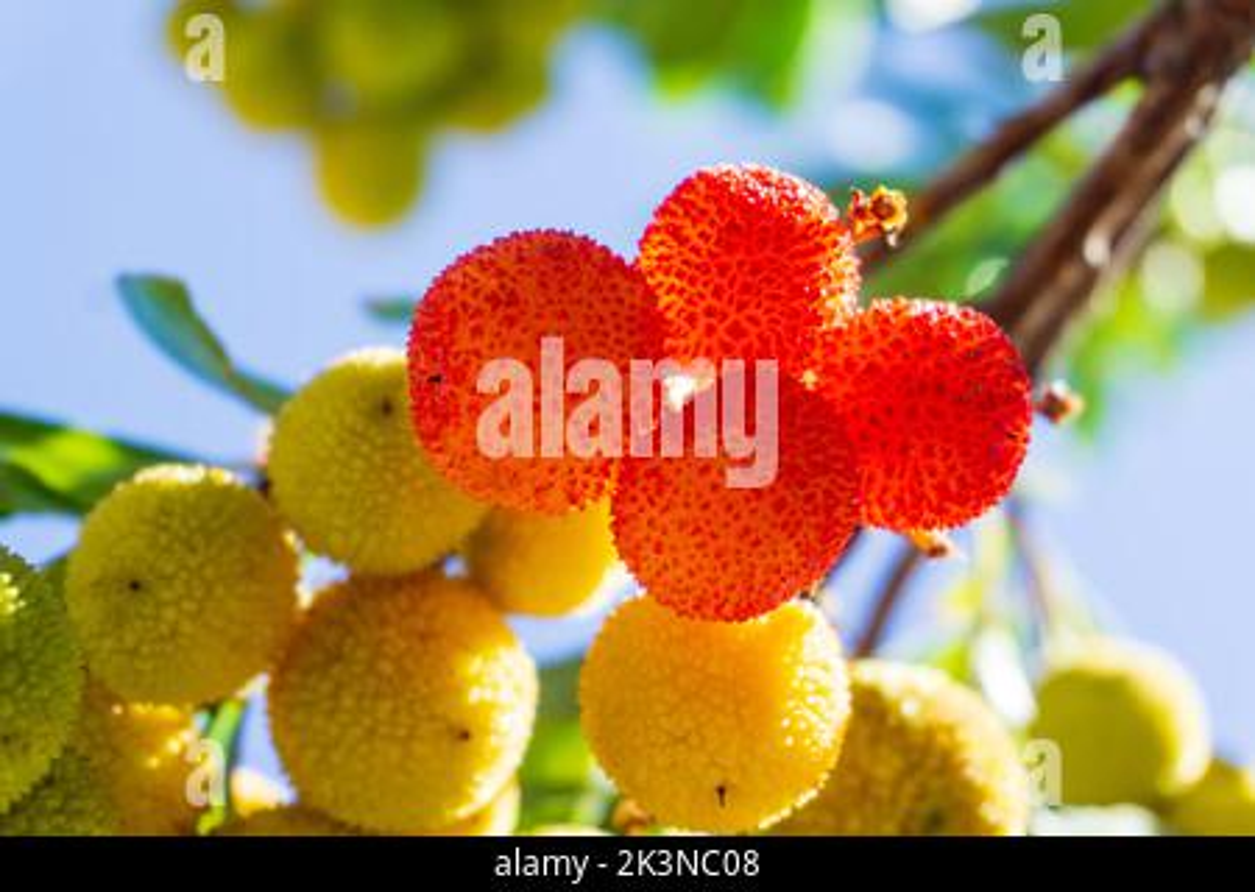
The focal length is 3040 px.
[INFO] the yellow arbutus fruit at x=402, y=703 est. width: 2 centimetres.
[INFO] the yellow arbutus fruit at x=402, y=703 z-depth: 24 centimetres.
